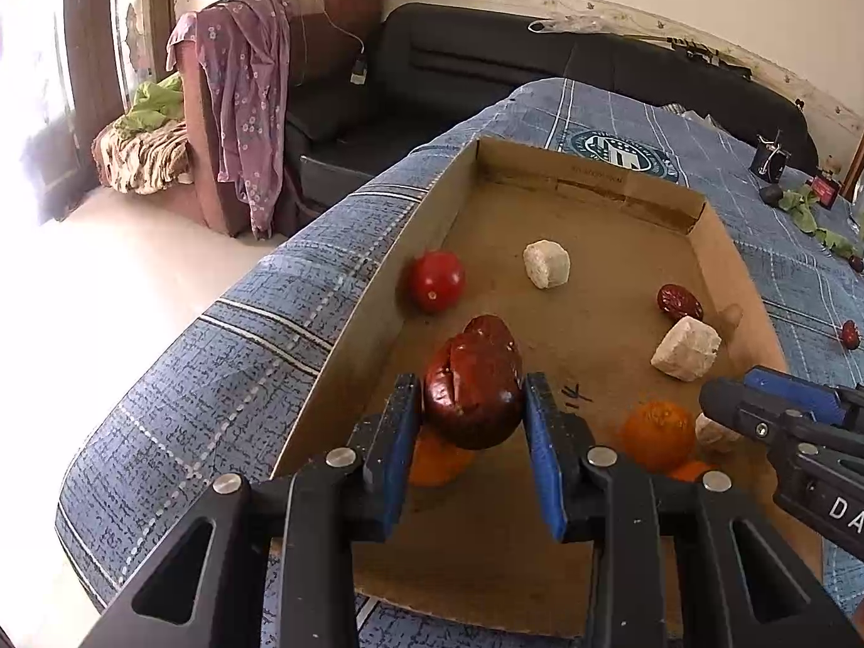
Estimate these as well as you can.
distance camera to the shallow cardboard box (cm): 11.3
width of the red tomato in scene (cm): 2.7
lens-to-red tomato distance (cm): 18.6
